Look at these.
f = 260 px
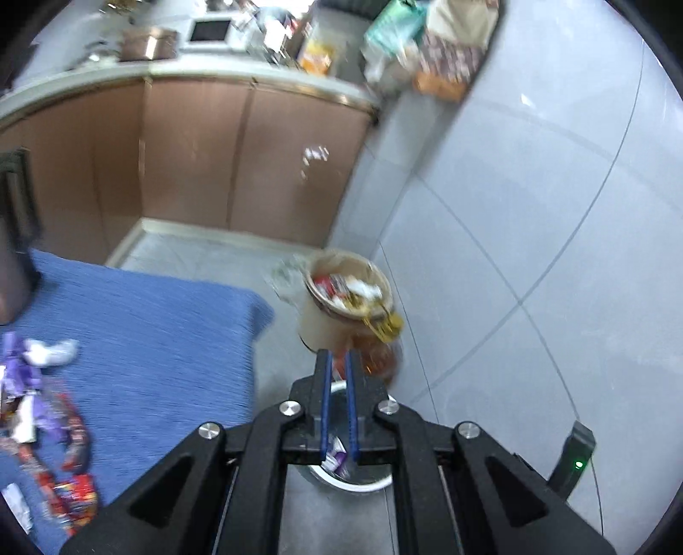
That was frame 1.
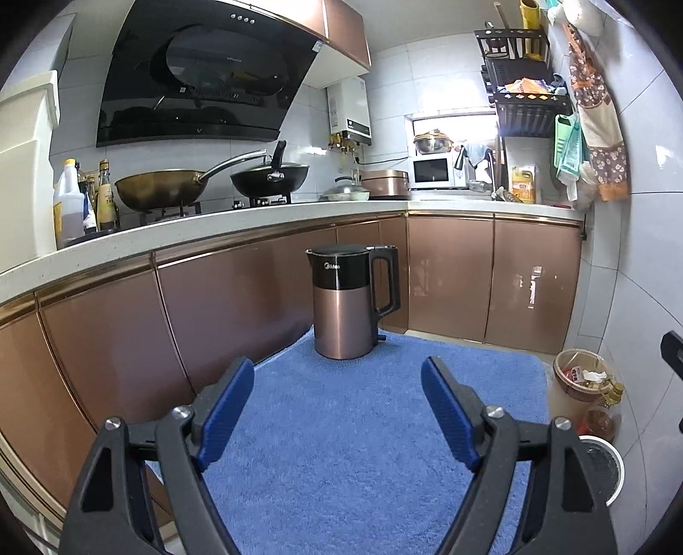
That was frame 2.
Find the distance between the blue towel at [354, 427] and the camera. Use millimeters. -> 368 mm
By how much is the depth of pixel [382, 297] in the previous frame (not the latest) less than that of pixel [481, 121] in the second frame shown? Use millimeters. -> 533 mm
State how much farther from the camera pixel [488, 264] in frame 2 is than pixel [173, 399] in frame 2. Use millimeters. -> 647 mm
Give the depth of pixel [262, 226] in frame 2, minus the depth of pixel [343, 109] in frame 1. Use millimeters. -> -175 mm
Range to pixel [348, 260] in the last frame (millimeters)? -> 528 mm
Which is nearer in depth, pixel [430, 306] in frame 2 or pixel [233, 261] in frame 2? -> pixel [233, 261] in frame 2
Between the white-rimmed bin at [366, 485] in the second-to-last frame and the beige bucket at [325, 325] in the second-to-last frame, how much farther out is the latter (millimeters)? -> 372 mm
